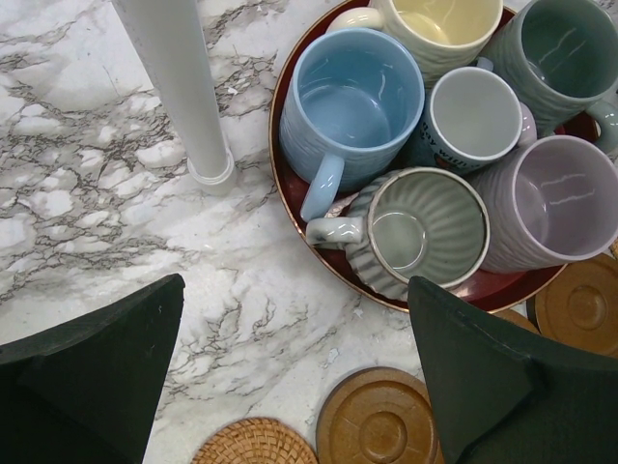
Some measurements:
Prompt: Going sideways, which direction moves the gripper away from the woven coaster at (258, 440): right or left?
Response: right

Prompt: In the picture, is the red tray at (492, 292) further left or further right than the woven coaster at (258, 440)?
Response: right

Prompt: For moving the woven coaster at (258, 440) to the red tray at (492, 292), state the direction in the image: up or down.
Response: up

